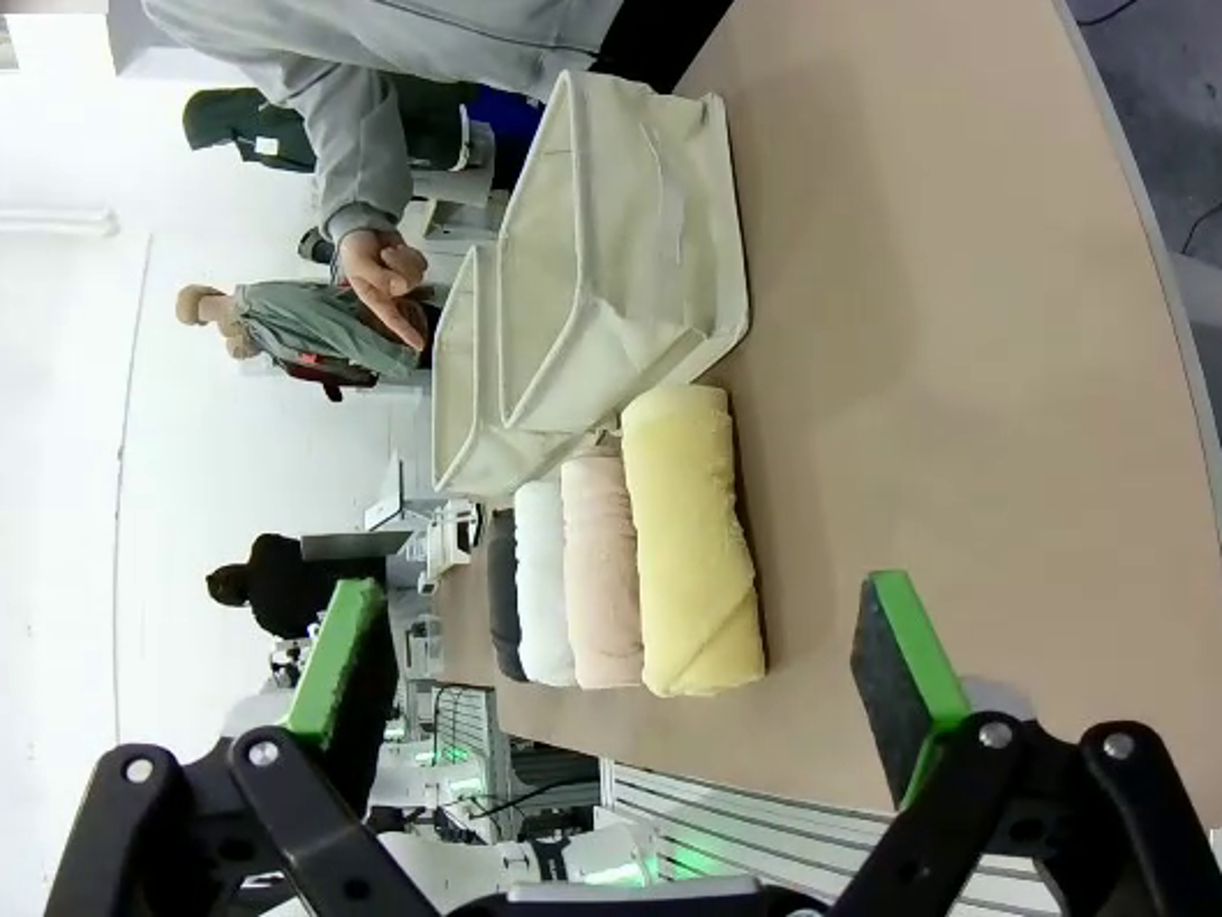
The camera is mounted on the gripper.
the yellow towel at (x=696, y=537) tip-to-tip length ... 210mm
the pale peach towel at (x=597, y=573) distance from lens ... 697mm
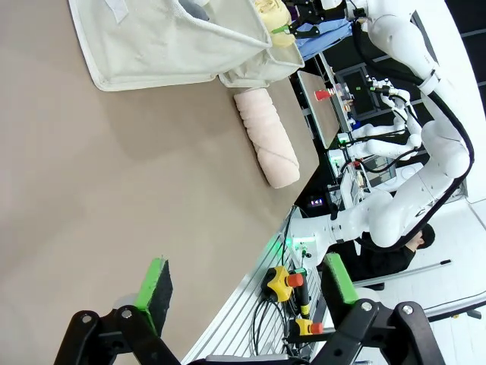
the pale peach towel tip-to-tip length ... 211mm
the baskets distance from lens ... 251mm
